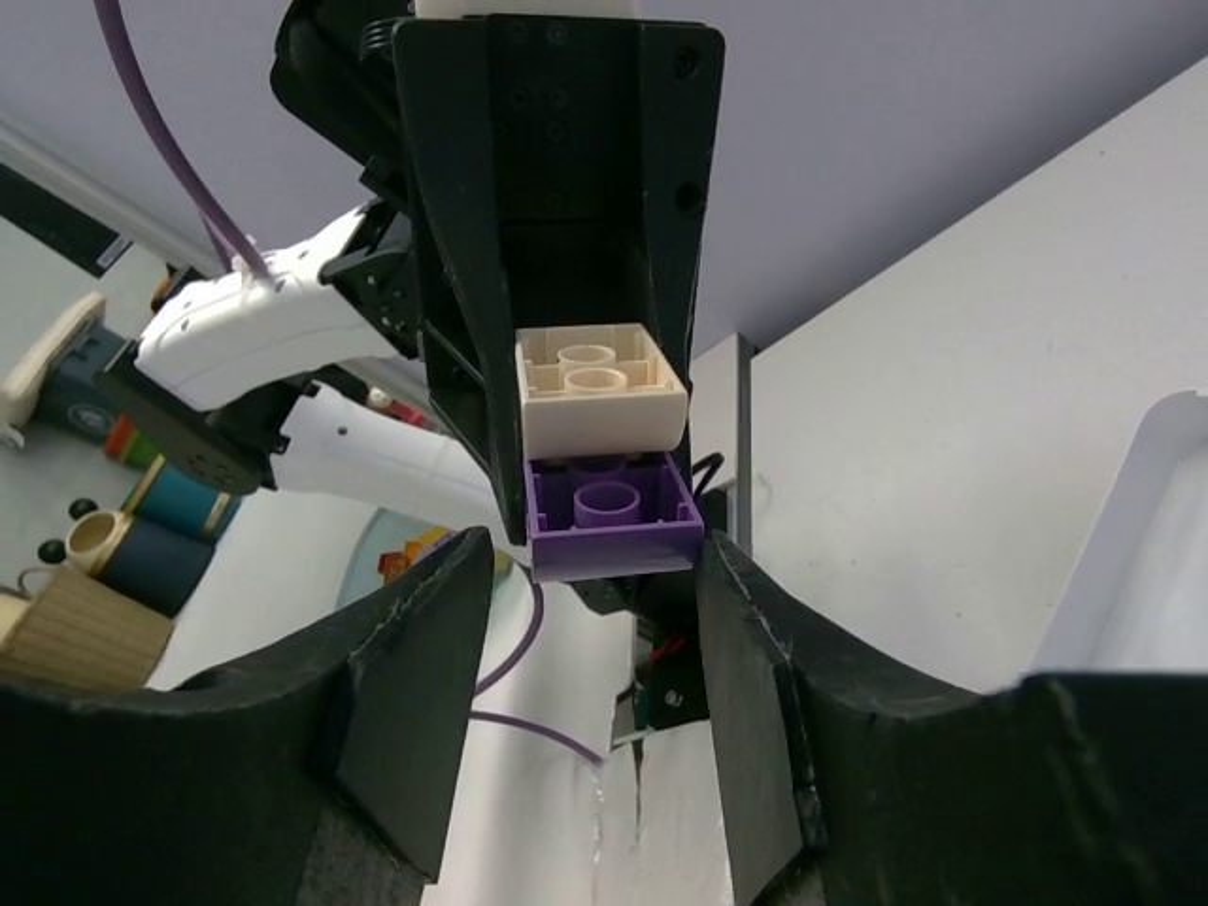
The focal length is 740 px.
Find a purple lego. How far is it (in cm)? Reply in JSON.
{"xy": [610, 514], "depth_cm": 13.9}
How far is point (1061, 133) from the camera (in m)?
0.575
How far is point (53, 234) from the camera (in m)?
0.772
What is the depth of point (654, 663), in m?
0.588
